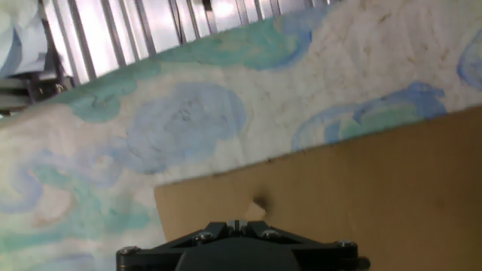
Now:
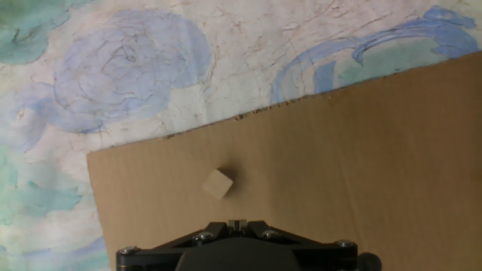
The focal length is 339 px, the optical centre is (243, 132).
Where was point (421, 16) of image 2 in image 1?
[405, 88]
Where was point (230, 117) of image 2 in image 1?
[261, 161]
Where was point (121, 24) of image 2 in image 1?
[178, 92]
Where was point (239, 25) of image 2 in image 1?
[268, 94]
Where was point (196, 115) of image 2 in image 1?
[235, 160]
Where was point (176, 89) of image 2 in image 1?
[220, 140]
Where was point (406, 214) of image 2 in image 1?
[387, 231]
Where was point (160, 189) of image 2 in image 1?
[210, 214]
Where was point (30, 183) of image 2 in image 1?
[111, 210]
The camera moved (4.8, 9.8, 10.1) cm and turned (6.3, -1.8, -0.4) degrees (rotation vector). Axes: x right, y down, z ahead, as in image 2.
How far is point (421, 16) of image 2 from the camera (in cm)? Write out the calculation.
Same point in image 1: (405, 88)
Lens distortion: small
Corrected for the turn = (405, 88) rotated by (-6.3, 1.8, 0.4) degrees = (417, 126)
Parallax in y = 126 - 16 = 110 px
Pixels from centre = 126 - 132 = -6 px
Depth = (focal length * move down - pixels from centre * move ahead) / parallax = (339 * 9.8 - (-6) * 10.1) / 110 = (3322.2 - (-60.6)) / 110 = 3382.8 / 110 = 30.8 cm
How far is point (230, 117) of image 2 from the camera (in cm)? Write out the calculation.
Same point in image 1: (261, 161)
Lens distortion: small
Corrected for the turn = (261, 161) rotated by (-6.3, 1.8, 0.4) degrees = (272, 199)
Parallax in y = 199 - 117 = 82 px
Pixels from centre = 199 - 132 = 67 px
Depth = (focal length * move down - pixels from centre * move ahead) / parallax = (339 * 9.8 - 67 * 10.1) / 82 = (3322.2 - 676.7) / 82 = 2645.5 / 82 = 32.3 cm
